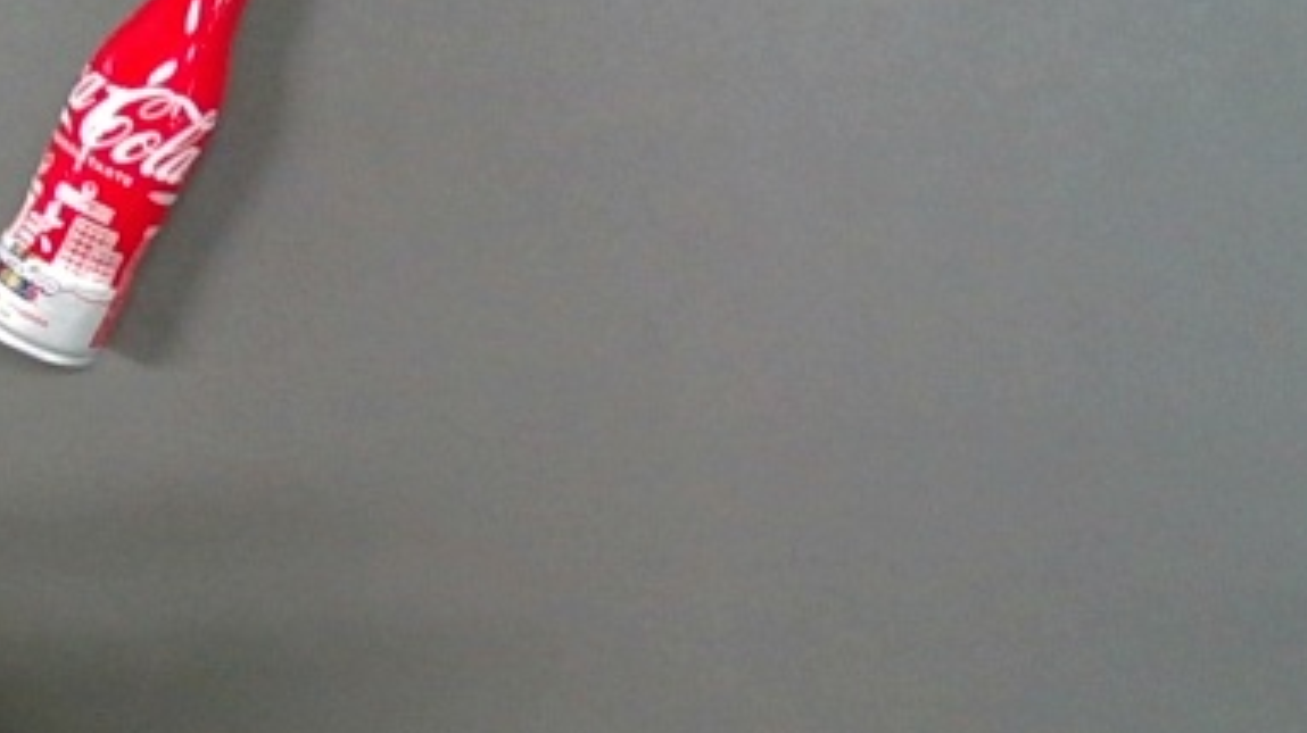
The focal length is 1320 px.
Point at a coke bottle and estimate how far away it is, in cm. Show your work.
Pixel: (141, 117)
Opposite edges: (69, 97), (195, 159)
Size in the image = sqrt((195 - 69)^2 + (159 - 97)^2) = 140 px
Real size ≈ 5.0 cm
Distance = focal length * real size / size in the image = 1320 * 5.0 / 140 = 47.1 cm
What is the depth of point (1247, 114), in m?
0.530
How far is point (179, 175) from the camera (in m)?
0.501
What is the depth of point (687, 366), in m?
0.551
